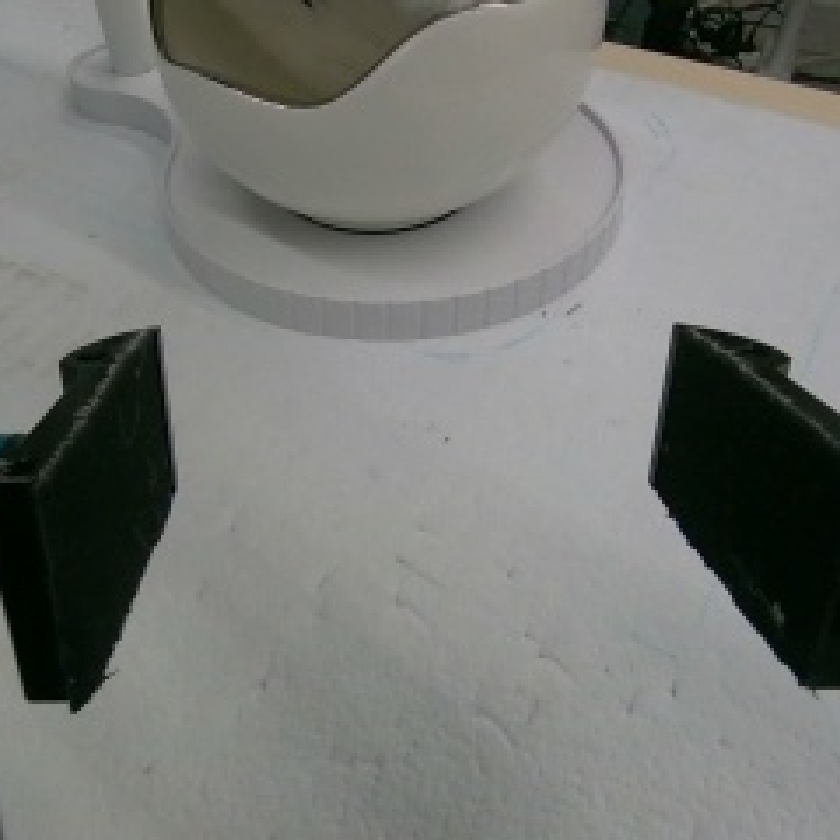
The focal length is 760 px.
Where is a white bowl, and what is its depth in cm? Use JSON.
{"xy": [372, 148], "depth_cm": 20.2}
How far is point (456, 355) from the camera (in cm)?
22.8
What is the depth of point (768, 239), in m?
0.259
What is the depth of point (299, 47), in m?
0.190
